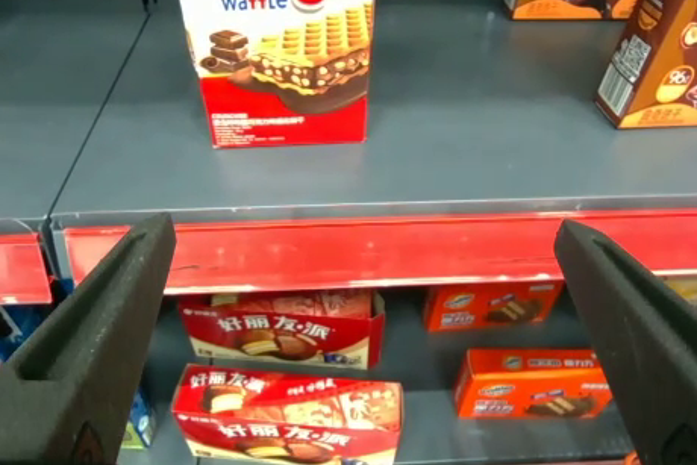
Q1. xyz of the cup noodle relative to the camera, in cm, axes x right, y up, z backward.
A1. (-1.9, -9.6, -57.9)

